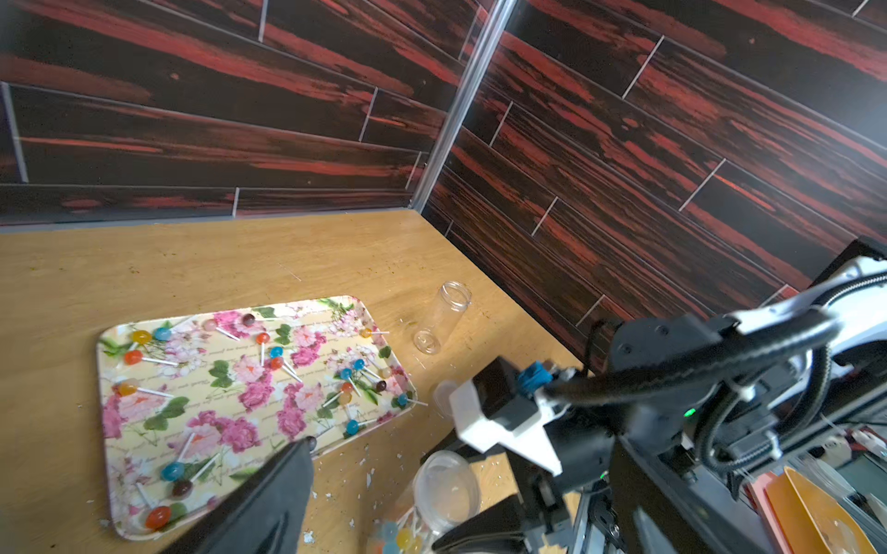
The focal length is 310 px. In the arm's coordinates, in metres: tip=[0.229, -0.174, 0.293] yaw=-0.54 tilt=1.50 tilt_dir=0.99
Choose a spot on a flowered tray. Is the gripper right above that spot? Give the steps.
Flowered tray: at (245, 408)
Where the gripper would land: below the image
Offset right in the image: about -0.117 m
Offset up in the image: about 0.163 m
Image right, in the arm's axes = (cos(yaw), sin(yaw)) = (cos(-0.54), sin(-0.54)) = (0.858, -0.514)
Image up, in the arm's axes = (-sin(yaw), cos(yaw)) = (0.514, 0.858)
Move = offset right * image right + offset up * image up = -0.117 * (0.858, -0.514) + 0.163 * (0.514, 0.858) = (-0.017, 0.200) m
Target = tip + move = (0.229, -0.174) + (-0.017, 0.200) = (0.212, 0.026) m
Distance to move = sqrt((-0.017)^2 + 0.200^2) = 0.201 m
Lined up (within 0.02 m)? 0.201 >= 0.02, so no
